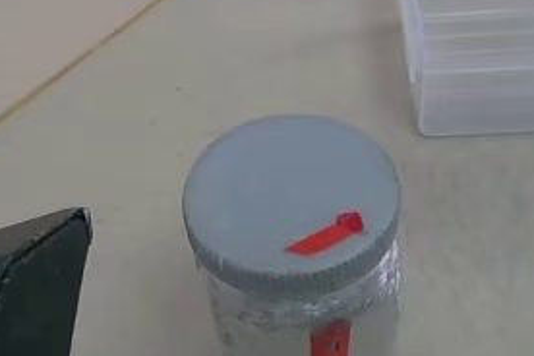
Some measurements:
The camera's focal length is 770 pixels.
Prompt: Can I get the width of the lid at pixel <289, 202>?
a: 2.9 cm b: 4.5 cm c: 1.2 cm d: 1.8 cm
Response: b

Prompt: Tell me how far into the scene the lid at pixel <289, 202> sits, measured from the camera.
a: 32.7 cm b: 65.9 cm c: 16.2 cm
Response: c

